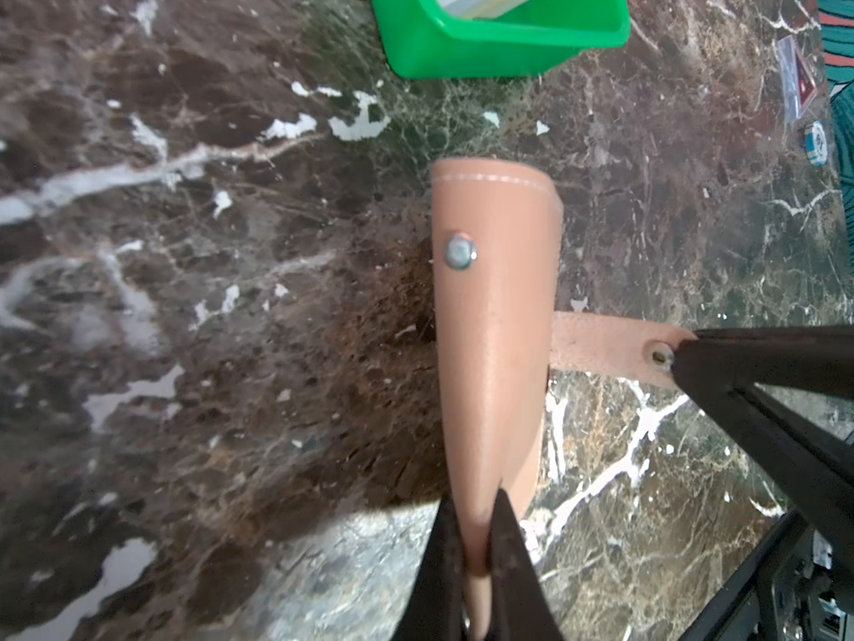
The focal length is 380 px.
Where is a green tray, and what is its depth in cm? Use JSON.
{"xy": [574, 18], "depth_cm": 15.4}
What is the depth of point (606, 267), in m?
0.191
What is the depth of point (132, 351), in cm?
9.1
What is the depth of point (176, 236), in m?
0.097
